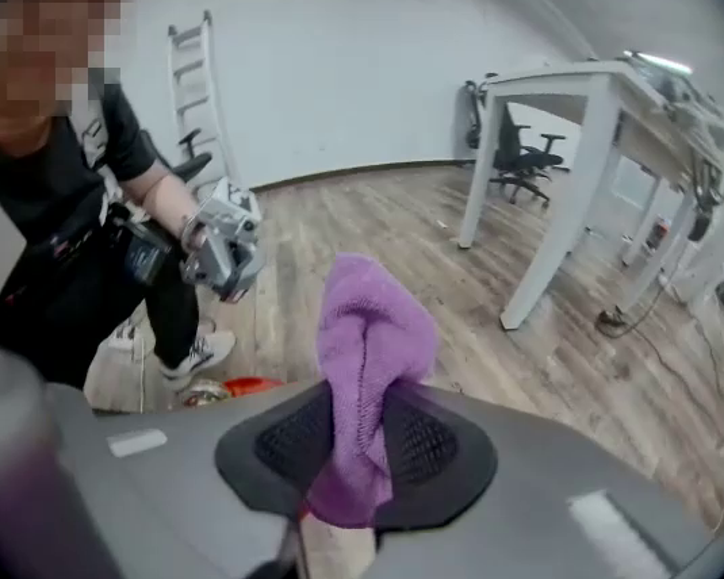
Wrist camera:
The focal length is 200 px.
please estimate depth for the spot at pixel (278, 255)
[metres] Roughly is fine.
Approximately 1.05 metres.
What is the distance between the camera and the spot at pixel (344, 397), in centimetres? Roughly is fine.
Its depth is about 9 centimetres.
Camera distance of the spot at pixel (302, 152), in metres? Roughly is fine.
About 1.84 metres from the camera.
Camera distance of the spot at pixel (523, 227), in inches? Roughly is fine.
It's about 44 inches away.
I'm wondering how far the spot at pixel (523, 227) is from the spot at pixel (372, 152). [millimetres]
Somewhere around 1779 millimetres.
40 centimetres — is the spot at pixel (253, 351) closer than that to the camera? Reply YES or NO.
NO
